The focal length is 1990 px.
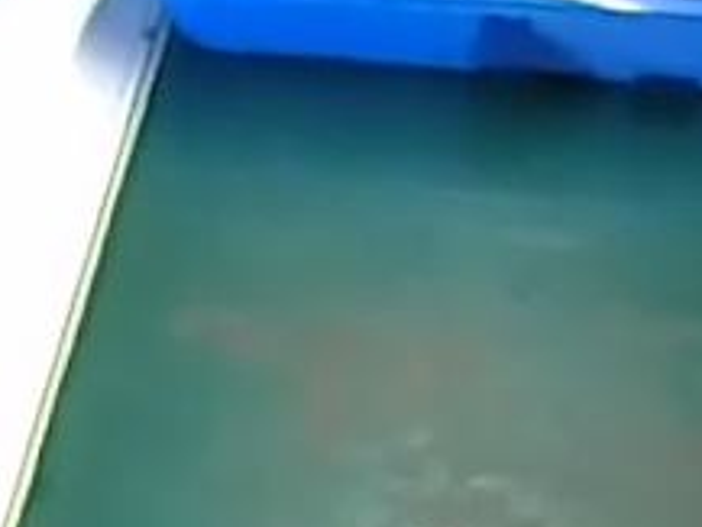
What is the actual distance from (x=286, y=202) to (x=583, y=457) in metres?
0.100

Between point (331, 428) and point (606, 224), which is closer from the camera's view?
point (331, 428)

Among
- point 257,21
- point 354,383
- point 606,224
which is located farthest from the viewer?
point 257,21

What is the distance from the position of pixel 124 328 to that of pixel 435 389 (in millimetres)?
56

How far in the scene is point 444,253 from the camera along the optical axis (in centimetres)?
38.4

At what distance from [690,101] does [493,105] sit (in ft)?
0.149

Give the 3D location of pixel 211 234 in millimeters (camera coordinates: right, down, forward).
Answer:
(-26, -6, 386)

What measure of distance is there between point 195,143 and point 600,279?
9.8 centimetres

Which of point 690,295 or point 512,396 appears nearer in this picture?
point 512,396

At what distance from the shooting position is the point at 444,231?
39.2cm

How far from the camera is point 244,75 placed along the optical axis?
45.0 cm

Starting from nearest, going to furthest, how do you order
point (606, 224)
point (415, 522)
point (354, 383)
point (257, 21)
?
point (415, 522), point (354, 383), point (606, 224), point (257, 21)

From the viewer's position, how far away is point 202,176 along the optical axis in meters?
0.410

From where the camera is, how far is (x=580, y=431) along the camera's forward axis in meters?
0.330

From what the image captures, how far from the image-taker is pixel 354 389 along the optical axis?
345 millimetres

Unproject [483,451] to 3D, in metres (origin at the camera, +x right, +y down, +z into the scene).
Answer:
(0.022, 0.031, 0.326)

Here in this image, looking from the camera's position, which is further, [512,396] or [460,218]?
[460,218]

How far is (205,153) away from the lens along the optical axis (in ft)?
1.377

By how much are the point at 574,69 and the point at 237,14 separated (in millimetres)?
74

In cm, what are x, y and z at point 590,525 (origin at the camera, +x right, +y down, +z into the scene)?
(3.7, 4.1, 30.9)

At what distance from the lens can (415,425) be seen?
13.13 inches

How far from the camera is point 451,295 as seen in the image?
36.9 cm

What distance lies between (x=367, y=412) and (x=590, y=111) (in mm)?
127
